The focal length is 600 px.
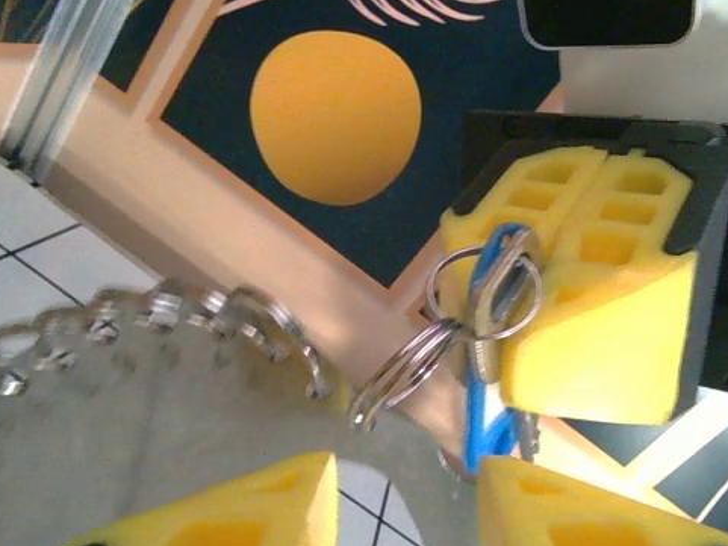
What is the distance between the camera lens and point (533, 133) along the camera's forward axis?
0.536 ft

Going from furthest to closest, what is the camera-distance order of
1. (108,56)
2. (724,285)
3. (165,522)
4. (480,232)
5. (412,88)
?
(108,56) → (412,88) → (724,285) → (480,232) → (165,522)

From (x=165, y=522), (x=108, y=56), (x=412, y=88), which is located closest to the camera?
(x=165, y=522)

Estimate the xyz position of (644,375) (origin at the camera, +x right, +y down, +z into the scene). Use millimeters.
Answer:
(50, 18, 103)

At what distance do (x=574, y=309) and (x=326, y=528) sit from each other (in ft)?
0.169

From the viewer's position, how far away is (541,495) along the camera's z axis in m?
0.076

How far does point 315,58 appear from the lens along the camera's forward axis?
0.597m

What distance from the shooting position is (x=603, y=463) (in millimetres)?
692

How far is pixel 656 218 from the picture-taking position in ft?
0.360

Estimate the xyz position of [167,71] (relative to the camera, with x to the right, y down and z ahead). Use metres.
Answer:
(-0.204, -0.209, 0.630)

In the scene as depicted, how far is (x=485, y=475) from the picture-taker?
0.279ft

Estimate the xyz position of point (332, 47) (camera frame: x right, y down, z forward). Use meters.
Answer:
(-0.031, -0.223, 0.590)

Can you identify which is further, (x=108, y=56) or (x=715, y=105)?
(x=108, y=56)

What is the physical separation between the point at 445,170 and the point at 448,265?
509mm

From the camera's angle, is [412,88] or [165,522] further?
[412,88]

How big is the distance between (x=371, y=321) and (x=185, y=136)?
28.6 centimetres

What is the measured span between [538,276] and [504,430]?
3.1 centimetres

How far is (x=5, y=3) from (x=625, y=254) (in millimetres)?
596

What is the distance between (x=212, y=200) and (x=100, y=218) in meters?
0.127

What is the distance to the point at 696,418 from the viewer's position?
652 millimetres

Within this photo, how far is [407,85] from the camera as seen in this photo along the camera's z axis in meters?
0.589

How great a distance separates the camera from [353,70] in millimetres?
594
